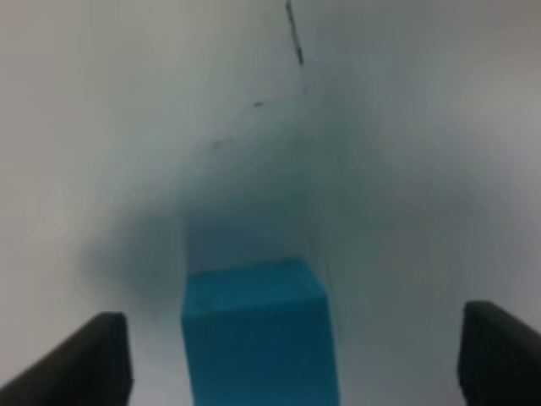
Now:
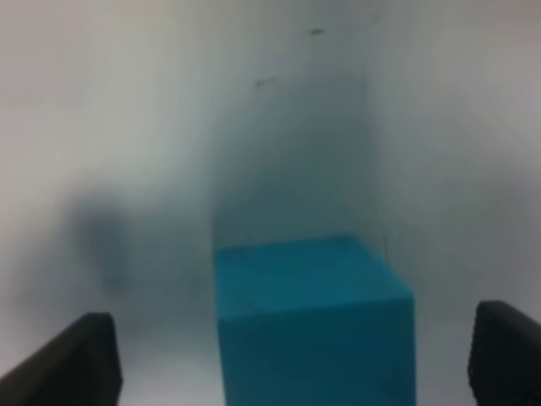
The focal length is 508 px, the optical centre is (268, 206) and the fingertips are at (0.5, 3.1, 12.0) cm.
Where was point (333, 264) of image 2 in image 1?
[277, 280]
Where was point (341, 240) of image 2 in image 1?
[290, 264]
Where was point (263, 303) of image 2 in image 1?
[217, 306]
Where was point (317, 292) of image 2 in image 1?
[259, 297]
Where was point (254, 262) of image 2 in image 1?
[217, 281]
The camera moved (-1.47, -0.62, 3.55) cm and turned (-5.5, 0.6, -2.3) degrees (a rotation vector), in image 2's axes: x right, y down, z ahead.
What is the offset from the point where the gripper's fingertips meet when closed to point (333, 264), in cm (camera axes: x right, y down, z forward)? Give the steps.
In image 1: (277, 280)
Lens distortion: small
Without the rotation = (277, 280) rotated by (5.5, -0.6, 2.3) degrees = (270, 231)
Parallax in x = 270 − 333 = -63 px
Pixels from centre = 270 − 268 = 2 px
Depth = (focal length × move right − pixels from centre × move ahead) ÷ parallax = (508 × (-1.47) − 2 × 3.55) ÷ (-63) = (-746.76 − 7.1) ÷ (-63) = -753.86 ÷ (-63) = 12.0 cm
Right of the camera = (x − centre x) × depth ÷ focal length = (333 − 268) × 12.0 ÷ 508 = 1.5 cm
Down from the camera = (y − centre y) × depth ÷ focal length = (264 − 206) × 12.0 ÷ 508 = 1.4 cm
From the fingertips = (right, down, depth) − fingertips = (1.5, 1.4, 12.0) − (0.5, 3.1, 12.0) = (1.0, -1.7, 0.0) cm
Would the fingertips close on that exact spot? maybe
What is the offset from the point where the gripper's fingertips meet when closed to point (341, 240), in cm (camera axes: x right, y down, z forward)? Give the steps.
In image 1: (290, 264)
Lens distortion: small
Without the rotation = (290, 264) rotated by (5.5, -0.6, 2.3) degrees = (283, 216)
Parallax in x = 283 − 341 = -58 px
Pixels from centre = 283 − 268 = 15 px
Depth = (focal length × move right − pixels from centre × move ahead) ÷ parallax = (508 × (-1.47) − 15 × 3.55) ÷ (-58) = (-746.76 − 53.25) ÷ (-58) = -800.01 ÷ (-58) = 13.8 cm
Right of the camera = (x − centre x) × depth ÷ focal length = (341 − 268) × 13.8 ÷ 508 = 2.0 cm
Down from the camera = (y − centre y) × depth ÷ focal length = (240 − 206) × 13.8 ÷ 508 = 0.9 cm
From the fingertips = (right, down, depth) − fingertips = (2.0, 0.9, 13.8) − (0.5, 3.1, 12.0) = (1.5, -2.2, 1.8) cm
Would the fingertips close on that exact spot? no
